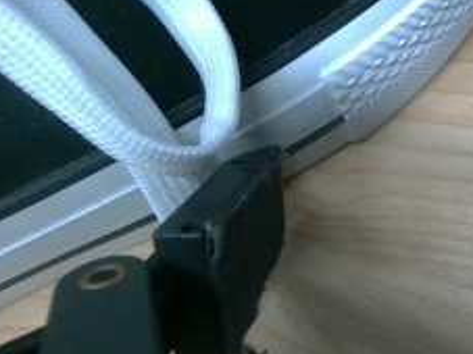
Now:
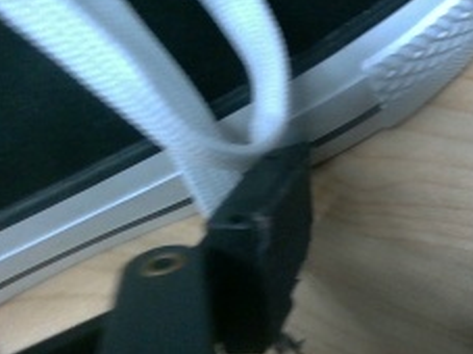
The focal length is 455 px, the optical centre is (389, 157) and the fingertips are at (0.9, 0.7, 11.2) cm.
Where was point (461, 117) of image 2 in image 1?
[429, 129]
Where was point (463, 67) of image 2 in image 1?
[429, 79]
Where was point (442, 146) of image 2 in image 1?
[411, 158]
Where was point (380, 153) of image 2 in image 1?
[347, 167]
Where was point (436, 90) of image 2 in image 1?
[402, 102]
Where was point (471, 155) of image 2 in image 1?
[442, 165]
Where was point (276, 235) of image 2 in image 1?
[232, 243]
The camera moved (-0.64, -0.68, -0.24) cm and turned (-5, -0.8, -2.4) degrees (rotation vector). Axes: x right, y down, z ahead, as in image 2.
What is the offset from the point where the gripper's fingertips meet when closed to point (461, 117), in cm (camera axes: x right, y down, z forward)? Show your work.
In image 1: (429, 129)
Lens distortion: small
Without the rotation = (429, 129) rotated by (5, 0.8, 2.4) degrees = (438, 91)
Parallax in y = 91 - 117 = -26 px
Pixels from centre = 91 - 157 = -66 px
Depth = (focal length * move down - pixels from centre * move ahead) / parallax = (455 * (-0.68) - (-66) * (-0.24)) / (-26) = (-309.4 - 15.84) / (-26) = -325.24 / (-26) = 12.5 cm
Right of the camera = (x - centre x) * depth / focal length = (461 - 389) * 12.5 / 455 = 2.0 cm
Down from the camera = (y - centre y) * depth / focal length = (117 - 157) * 12.5 / 455 = -1.1 cm
From the fingertips = (right, down, depth) - fingertips = (2.0, -1.1, 12.5) - (0.9, 0.7, 11.2) = (1.1, -1.8, 1.3) cm
If I closed now, would that point be between the fingertips? no
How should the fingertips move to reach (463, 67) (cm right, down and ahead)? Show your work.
In image 1: (429, 79)
Lens distortion: small
Without the rotation = (429, 79) rotated by (5, 0.8, 2.4) degrees = (440, 39)
Parallax in y = 39 - 67 = -28 px
Pixels from centre = 39 - 157 = -118 px
Depth = (focal length * move down - pixels from centre * move ahead) / parallax = (455 * (-0.68) - (-118) * (-0.24)) / (-28) = (-309.4 - 28.32) / (-28) = -337.72 / (-28) = 12.1 cm
Right of the camera = (x - centre x) * depth / focal length = (463 - 389) * 12.1 / 455 = 2.0 cm
Down from the camera = (y - centre y) * depth / focal length = (67 - 157) * 12.1 / 455 = -2.4 cm
From the fingertips = (right, down, depth) - fingertips = (2.0, -2.4, 12.1) - (0.9, 0.7, 11.2) = (1.1, -3.1, 0.9) cm
If I closed now, would that point be between the fingertips? no
